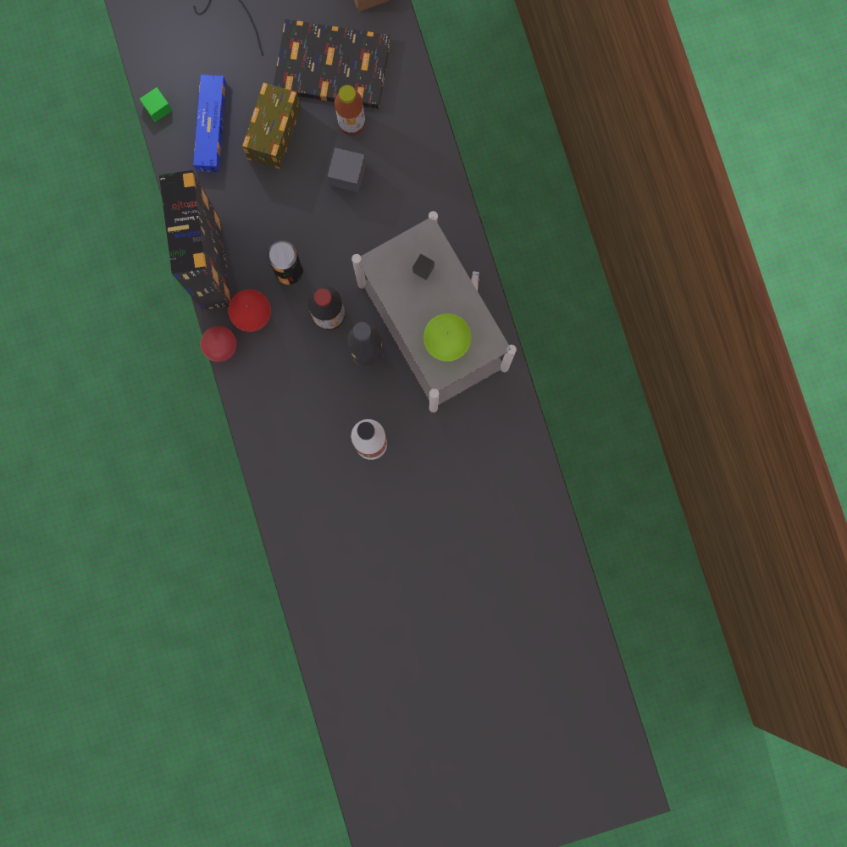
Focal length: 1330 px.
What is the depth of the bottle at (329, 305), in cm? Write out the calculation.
Real span ≈ 5.8 cm
Edge pixels: (311, 312), (341, 302)
Span in pixels = √((341 − 311)² + (312 − 302)²) = 32 px
Distance from the camera = focal length × real span ÷ span in pixels = 1330 × 5.8 ÷ 32 = 241.1 cm
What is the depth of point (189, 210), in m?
2.223
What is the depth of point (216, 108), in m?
2.521
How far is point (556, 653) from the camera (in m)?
2.441
